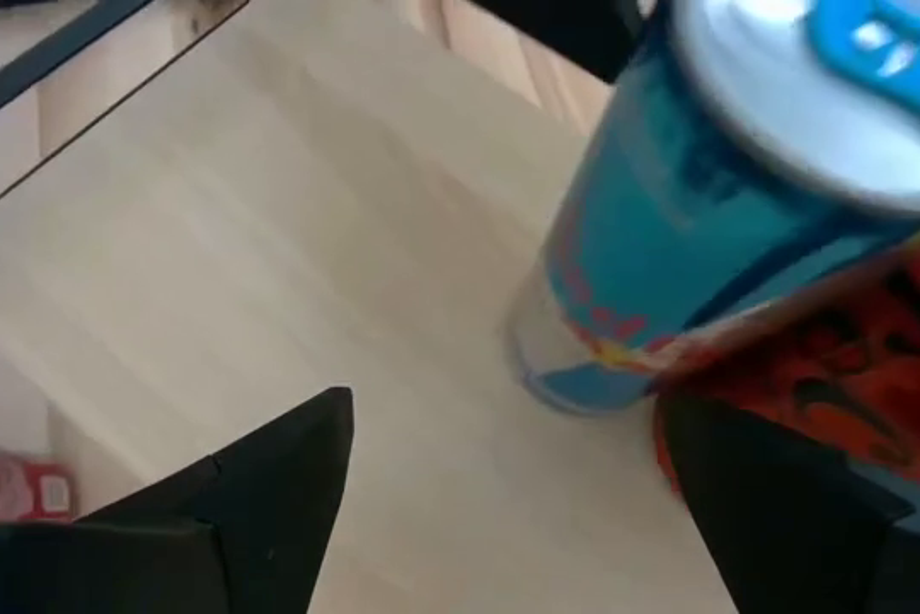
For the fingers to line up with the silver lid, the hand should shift 3 cm right.
